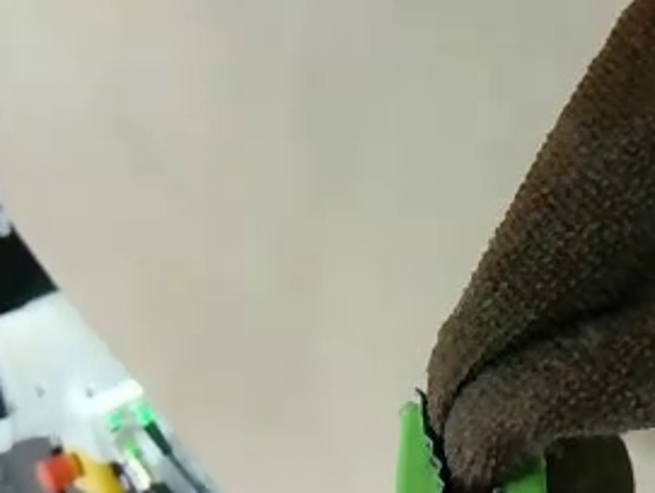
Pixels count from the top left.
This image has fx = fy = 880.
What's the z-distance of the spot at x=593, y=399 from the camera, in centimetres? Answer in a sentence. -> The camera sees the spot at x=593, y=399 at a depth of 11.8 cm.
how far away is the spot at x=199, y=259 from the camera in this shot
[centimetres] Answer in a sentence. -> The z-distance from the camera to the spot at x=199, y=259 is 45.7 cm.
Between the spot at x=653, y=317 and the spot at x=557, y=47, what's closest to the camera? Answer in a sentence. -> Depth-wise, of the spot at x=653, y=317 and the spot at x=557, y=47, the nearer is the spot at x=653, y=317.
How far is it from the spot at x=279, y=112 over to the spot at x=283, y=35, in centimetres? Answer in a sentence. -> A straight line from the spot at x=279, y=112 to the spot at x=283, y=35 would be 3.4 cm long.
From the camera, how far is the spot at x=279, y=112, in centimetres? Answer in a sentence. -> The image puts the spot at x=279, y=112 at a depth of 37.5 cm.
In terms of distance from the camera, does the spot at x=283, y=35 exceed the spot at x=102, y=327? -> Nope
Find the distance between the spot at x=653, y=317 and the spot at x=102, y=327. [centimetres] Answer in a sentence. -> The 3D distance between the spot at x=653, y=317 and the spot at x=102, y=327 comes to 49.8 cm.
